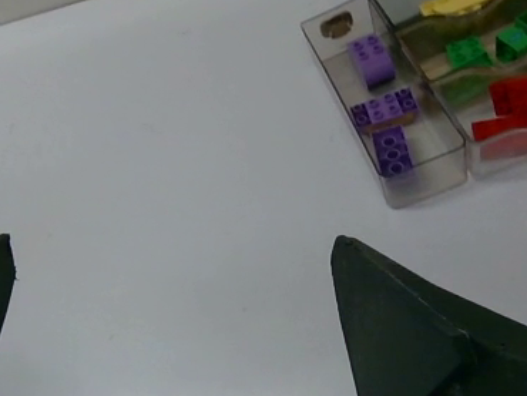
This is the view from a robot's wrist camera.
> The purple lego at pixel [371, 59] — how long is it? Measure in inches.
2.1
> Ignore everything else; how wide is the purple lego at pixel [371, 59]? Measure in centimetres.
3.6
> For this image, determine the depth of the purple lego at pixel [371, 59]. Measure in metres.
0.589
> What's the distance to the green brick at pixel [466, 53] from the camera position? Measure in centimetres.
56.4
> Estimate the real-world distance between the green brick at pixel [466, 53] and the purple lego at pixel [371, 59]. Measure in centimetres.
9.3
